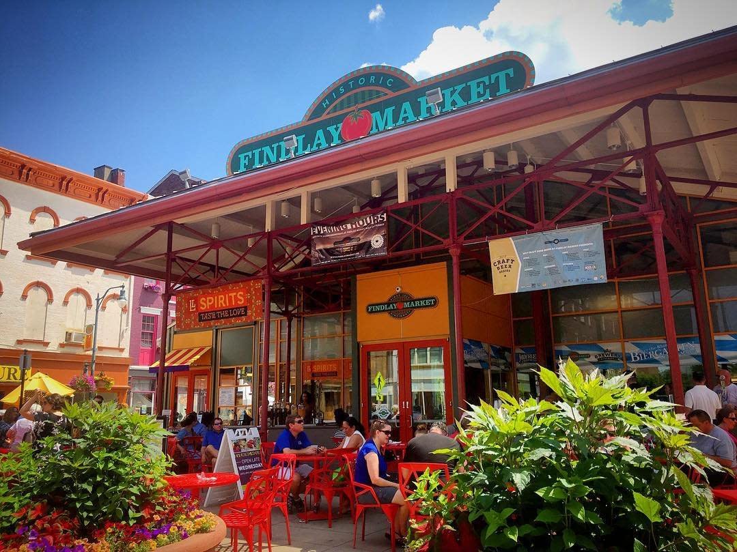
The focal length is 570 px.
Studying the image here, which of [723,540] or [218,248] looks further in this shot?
[218,248]

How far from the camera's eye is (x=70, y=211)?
2802 cm

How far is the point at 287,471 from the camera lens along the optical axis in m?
7.80

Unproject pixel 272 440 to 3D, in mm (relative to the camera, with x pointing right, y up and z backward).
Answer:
(-2391, -4087, -14139)

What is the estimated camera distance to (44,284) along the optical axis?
1048 inches

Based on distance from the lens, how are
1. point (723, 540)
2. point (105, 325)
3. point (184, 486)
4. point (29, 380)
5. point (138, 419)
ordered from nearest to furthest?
point (723, 540) < point (138, 419) < point (184, 486) < point (29, 380) < point (105, 325)

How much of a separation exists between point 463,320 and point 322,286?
19.0 feet

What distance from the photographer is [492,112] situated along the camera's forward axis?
7450 mm

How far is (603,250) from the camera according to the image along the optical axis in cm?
799

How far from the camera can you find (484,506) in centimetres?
289

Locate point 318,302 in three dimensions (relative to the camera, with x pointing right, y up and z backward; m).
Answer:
(-1.46, -0.78, -16.66)

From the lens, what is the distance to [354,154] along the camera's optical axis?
8.69 meters

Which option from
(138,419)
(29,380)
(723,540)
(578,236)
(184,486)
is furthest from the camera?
(29,380)

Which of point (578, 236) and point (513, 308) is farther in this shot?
point (513, 308)

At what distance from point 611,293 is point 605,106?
7.45 m

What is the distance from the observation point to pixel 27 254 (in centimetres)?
2580

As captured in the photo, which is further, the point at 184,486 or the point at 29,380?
the point at 29,380

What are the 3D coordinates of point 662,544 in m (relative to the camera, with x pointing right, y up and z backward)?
(1.40, -1.28, -2.71)

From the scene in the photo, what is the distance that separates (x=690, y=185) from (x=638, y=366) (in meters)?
4.07

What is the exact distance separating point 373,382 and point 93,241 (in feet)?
24.0

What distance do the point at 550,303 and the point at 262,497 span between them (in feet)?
33.2

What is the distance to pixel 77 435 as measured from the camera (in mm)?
4940

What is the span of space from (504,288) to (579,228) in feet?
4.65
